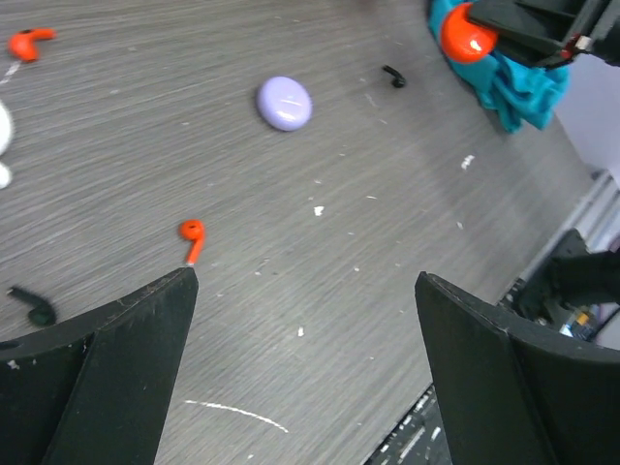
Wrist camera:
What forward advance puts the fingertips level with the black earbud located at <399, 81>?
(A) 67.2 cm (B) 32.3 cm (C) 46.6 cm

B

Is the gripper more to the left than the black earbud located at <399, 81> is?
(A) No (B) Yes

B

